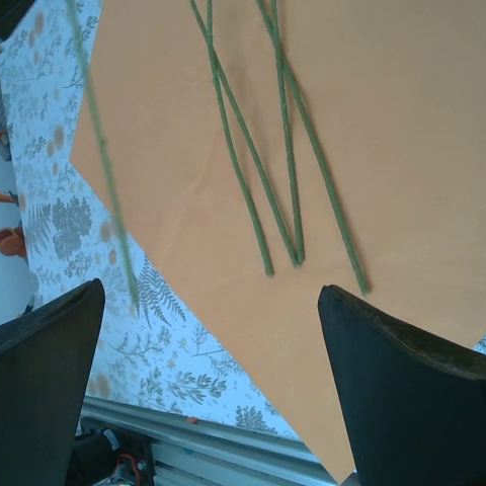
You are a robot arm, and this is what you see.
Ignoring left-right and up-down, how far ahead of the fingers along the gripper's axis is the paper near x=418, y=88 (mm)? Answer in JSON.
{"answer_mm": 165}

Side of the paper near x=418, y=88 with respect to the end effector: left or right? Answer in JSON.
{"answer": "right"}

